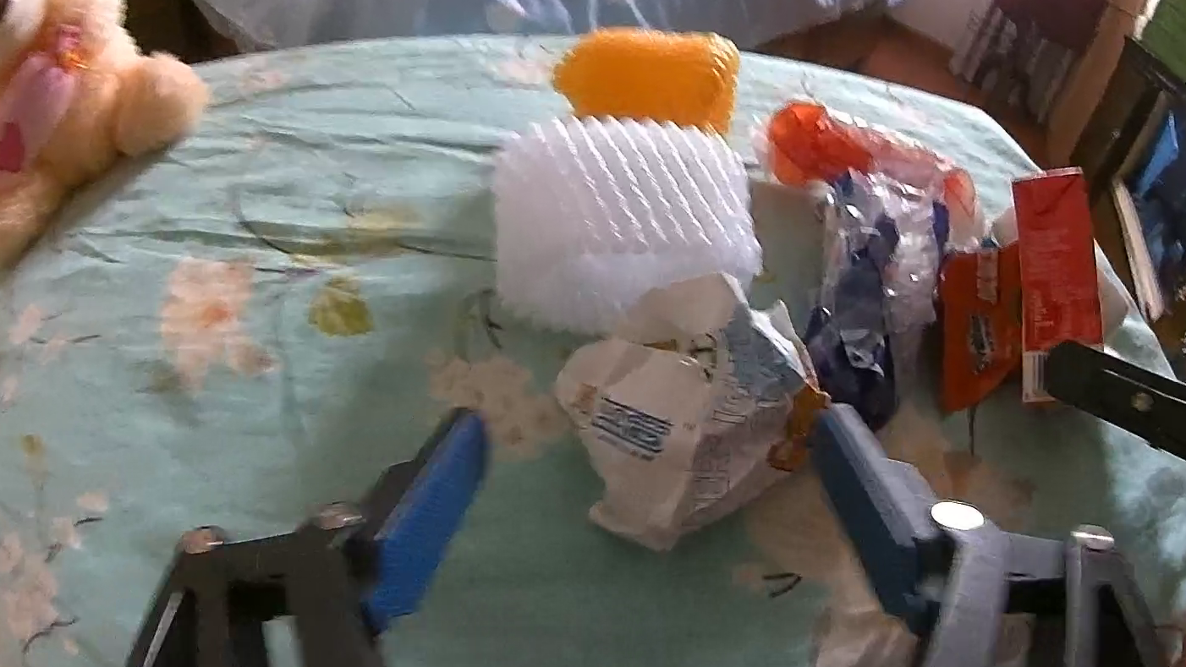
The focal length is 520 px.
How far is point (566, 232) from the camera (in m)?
0.139
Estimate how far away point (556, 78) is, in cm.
21.8
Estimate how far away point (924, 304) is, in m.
0.150
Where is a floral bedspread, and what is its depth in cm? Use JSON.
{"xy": [255, 316], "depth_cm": 14.5}
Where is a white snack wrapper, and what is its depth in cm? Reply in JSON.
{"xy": [678, 407], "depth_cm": 11.4}
